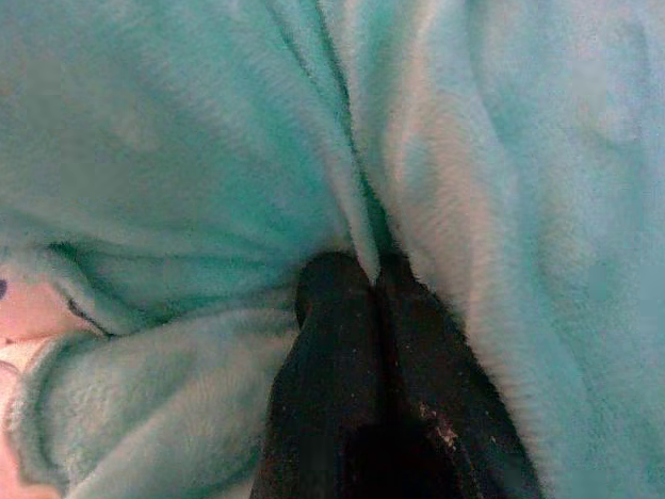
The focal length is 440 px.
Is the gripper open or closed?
Closed, or nearly closed.
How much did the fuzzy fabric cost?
I can't tell its price from the photo.
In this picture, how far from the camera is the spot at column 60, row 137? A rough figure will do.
0.06 m
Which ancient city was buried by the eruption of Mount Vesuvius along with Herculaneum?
Pompeii.
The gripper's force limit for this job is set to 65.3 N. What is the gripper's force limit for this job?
The gripper's force limit is 65.3 N.
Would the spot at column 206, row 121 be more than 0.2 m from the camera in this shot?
No
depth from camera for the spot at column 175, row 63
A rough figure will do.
0.06 m
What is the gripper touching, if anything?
A soft, fuzzy teal fabric.
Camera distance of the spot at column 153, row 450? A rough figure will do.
0.07 m
